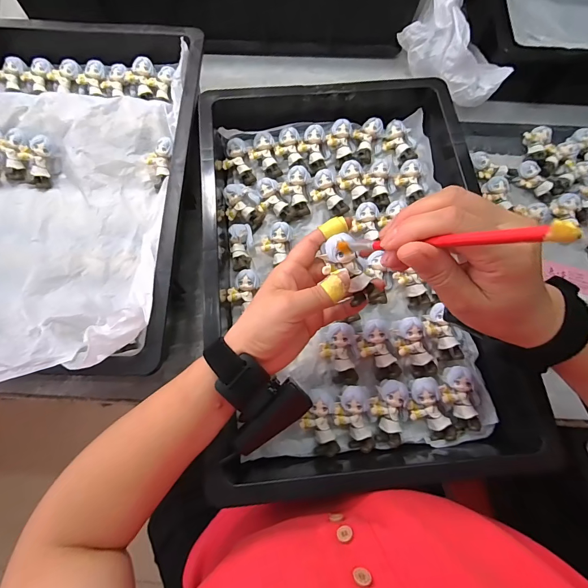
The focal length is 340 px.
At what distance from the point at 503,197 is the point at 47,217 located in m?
0.58

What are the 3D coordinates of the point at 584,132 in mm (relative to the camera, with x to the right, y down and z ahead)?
(404, -227, 484)

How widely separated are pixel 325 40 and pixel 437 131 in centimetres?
23.9

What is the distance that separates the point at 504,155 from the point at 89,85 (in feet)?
1.97

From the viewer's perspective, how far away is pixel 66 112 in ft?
1.34

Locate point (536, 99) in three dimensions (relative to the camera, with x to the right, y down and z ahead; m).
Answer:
(0.370, -0.298, 0.525)

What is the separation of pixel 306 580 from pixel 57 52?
65.0cm

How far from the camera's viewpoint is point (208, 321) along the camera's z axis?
329 mm

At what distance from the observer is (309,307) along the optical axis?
0.26 m

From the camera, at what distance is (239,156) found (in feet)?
1.42

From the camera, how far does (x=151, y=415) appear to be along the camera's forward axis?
26.5cm

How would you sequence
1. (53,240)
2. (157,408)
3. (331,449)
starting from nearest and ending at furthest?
(157,408), (331,449), (53,240)

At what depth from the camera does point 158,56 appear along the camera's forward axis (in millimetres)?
454

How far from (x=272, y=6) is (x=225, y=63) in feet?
0.35

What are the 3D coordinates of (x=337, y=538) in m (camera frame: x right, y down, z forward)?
(0.031, 0.176, 0.254)

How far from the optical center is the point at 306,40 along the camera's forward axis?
0.52 meters

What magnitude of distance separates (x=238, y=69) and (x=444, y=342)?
0.51 metres

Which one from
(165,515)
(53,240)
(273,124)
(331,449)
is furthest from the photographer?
(165,515)

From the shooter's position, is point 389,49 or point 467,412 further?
point 389,49

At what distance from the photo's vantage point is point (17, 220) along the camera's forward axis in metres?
0.40

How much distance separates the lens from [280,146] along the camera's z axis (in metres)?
0.44

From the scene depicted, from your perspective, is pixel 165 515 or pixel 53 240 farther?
pixel 165 515

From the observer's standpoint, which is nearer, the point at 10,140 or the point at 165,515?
the point at 10,140
